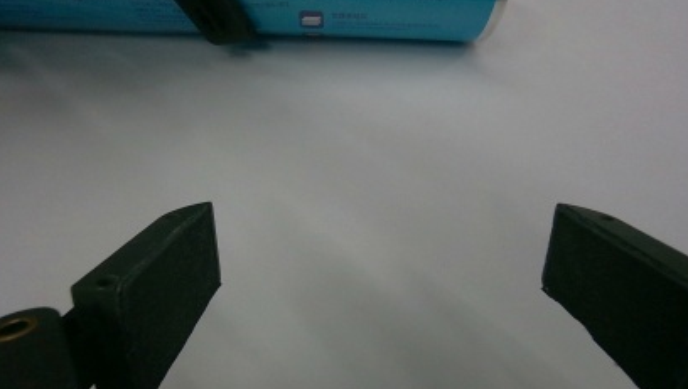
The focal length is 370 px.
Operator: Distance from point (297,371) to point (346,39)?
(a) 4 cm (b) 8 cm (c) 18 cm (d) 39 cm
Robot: (c)
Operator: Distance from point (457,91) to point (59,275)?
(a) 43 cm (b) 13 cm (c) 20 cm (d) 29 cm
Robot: (c)
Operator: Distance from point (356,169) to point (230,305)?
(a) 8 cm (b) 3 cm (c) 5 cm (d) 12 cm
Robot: (a)
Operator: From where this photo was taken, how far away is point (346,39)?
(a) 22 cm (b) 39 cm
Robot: (a)
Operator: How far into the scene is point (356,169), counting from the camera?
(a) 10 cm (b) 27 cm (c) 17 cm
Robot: (c)
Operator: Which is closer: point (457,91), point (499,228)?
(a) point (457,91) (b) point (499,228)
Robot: (b)
